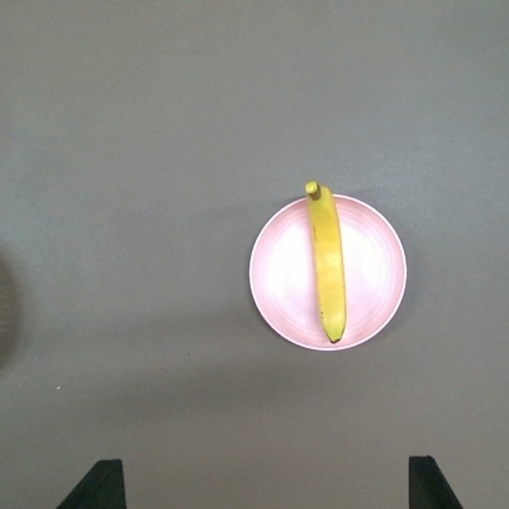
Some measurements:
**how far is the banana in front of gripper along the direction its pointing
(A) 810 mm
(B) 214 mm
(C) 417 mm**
(C) 417 mm

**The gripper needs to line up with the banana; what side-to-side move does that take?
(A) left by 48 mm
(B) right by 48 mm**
(B) right by 48 mm

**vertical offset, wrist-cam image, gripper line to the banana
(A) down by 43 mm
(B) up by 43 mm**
(B) up by 43 mm

